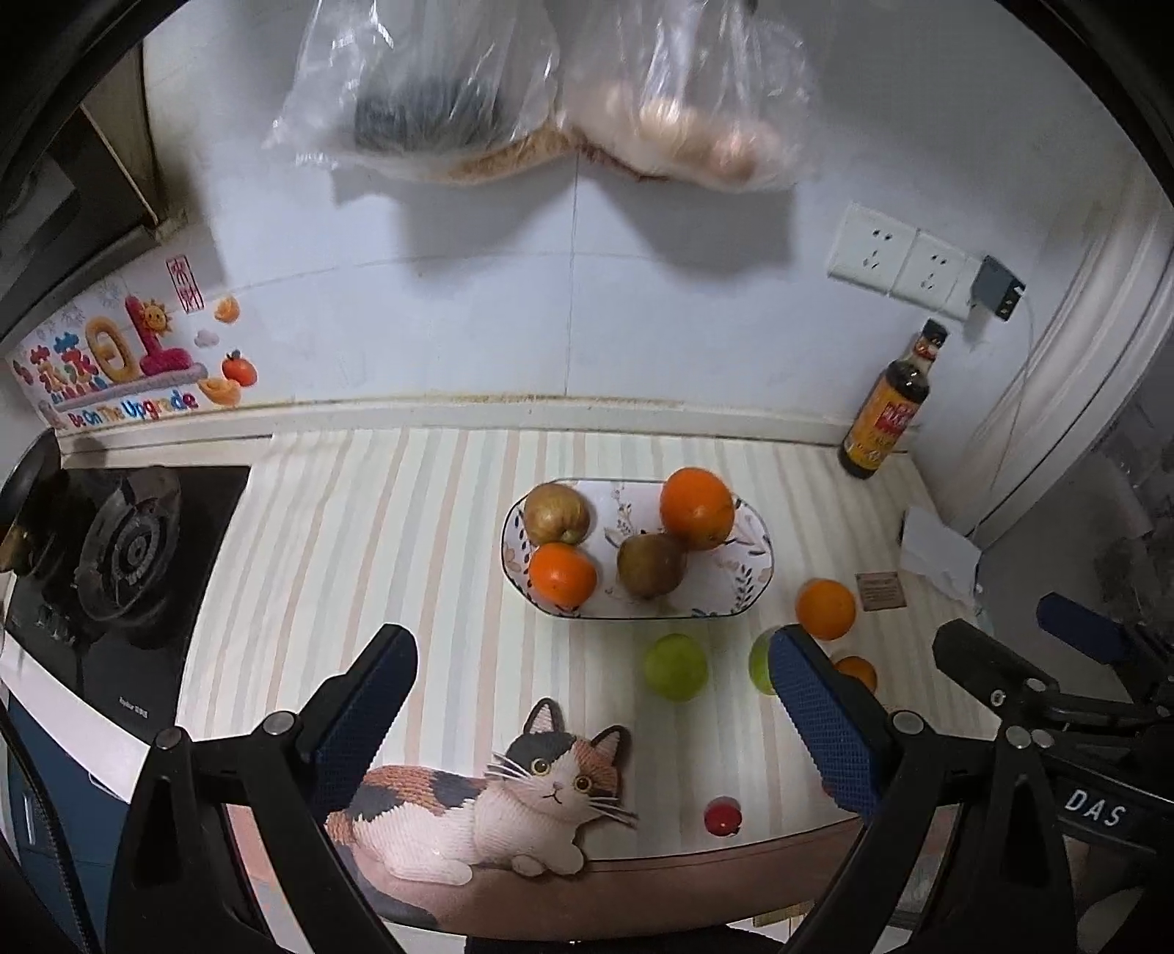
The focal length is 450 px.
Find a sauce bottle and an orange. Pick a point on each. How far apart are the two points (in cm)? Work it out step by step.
Sauce bottle: at (902, 389), depth ≈ 42.7 cm
Orange: at (695, 498), depth ≈ 41.5 cm
Gap in the image plane ≈ 29.9 cm
Depth gap = 42.7 - 41.5 = 1.2 cm
Distance = √(gap in the image plane² + depth gap²) = √(29.9² + 1.2²) = 29.9 cm
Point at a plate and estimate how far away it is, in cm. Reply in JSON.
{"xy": [723, 581], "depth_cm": 44.0}
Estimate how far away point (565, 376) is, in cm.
50.4
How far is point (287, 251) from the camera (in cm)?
33.1
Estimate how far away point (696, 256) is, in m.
0.377
